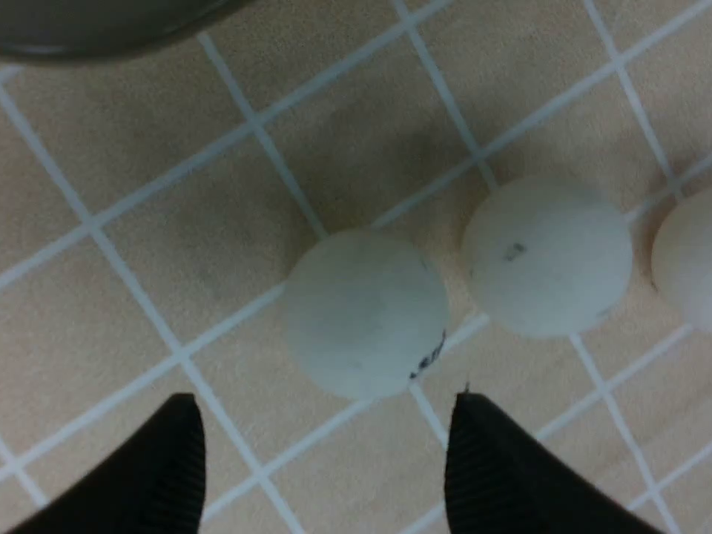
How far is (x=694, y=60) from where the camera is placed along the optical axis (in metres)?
0.200

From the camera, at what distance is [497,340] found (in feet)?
0.632

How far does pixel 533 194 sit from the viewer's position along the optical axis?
160 millimetres

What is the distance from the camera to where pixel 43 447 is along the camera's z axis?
16.2 centimetres

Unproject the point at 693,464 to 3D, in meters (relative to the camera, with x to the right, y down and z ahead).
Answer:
(0.104, 0.061, 0.214)

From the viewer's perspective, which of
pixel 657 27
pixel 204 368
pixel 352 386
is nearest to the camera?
pixel 352 386

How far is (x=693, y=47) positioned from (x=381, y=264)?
0.123m

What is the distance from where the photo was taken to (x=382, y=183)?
0.180 meters

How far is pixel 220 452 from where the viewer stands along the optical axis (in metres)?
0.174

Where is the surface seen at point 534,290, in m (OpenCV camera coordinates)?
(0.041, 0.005, 0.156)

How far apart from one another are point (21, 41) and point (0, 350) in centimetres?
10.6

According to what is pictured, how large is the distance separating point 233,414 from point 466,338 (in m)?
0.068

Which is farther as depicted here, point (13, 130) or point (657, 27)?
point (657, 27)

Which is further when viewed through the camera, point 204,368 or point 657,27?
point 657,27

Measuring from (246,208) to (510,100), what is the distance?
0.257 feet

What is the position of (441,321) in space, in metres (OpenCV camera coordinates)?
(0.019, 0.012, 0.150)

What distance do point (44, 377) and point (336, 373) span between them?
0.074 metres

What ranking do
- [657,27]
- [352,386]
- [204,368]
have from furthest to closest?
[657,27], [204,368], [352,386]

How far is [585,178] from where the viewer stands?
19.5cm

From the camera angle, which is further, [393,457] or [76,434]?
[393,457]

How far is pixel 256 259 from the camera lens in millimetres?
173

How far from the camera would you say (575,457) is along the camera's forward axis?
0.665 ft

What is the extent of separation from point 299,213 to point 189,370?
0.050m
